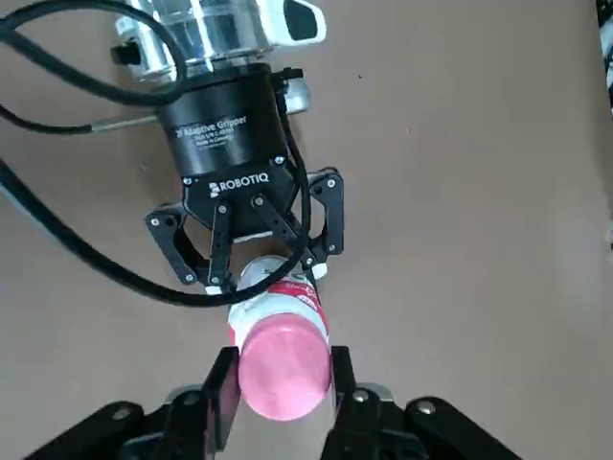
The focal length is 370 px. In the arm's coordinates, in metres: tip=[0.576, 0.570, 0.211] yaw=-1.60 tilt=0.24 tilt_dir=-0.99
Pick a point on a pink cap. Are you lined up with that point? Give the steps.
Pink cap: at (283, 367)
Going straight down, the gripper lands at: (286, 359)
Gap right in the picture ≈ -0.001 m
Gap up in the picture ≈ -0.003 m
Picture right, in the arm's axes = (cos(yaw), sin(yaw)) = (cos(-1.60), sin(-1.60)) = (-0.029, -1.000)
Picture up, in the arm's axes = (-sin(yaw), cos(yaw)) = (1.000, -0.029)
Move = gap right · picture right + gap up · picture up = -0.001 · (-0.029, -1.000) + (-0.003) · (1.000, -0.029) = (-0.003, 0.001) m
New position = tip + move = (0.576, 0.570) + (-0.003, 0.001) = (0.573, 0.571) m
Length of the move = √((-0.003)² + 0.001²) = 0.003 m
Lined up (within 0.02 m)? 0.003 < 0.02, so yes
